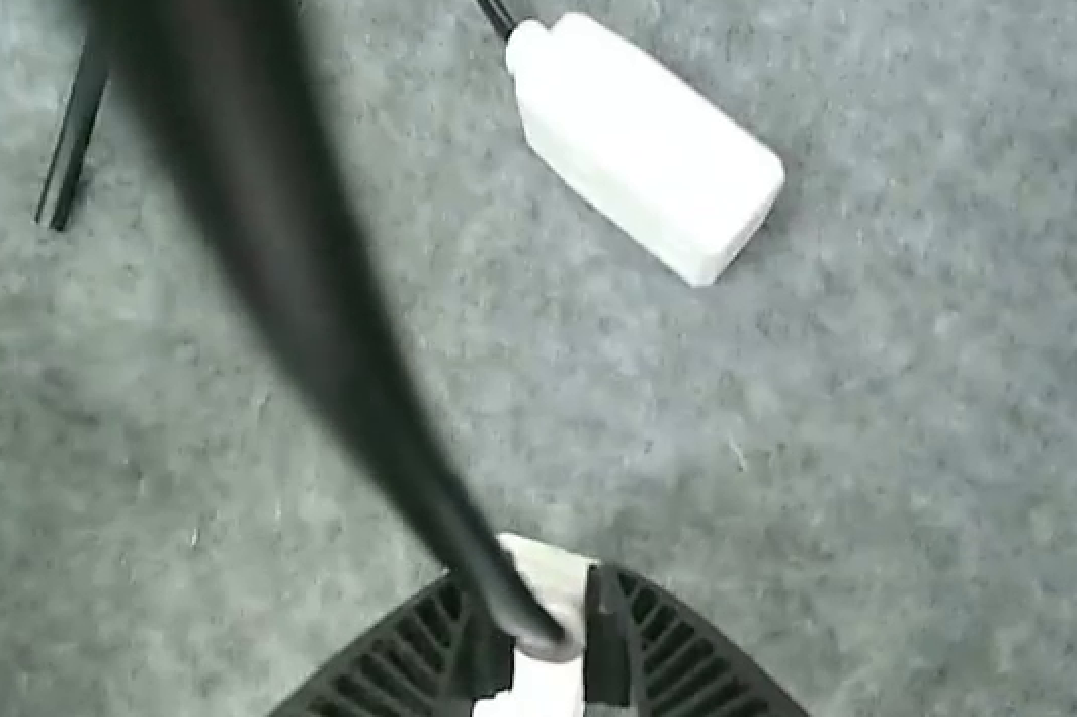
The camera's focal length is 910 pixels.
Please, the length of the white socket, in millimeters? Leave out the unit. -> 58
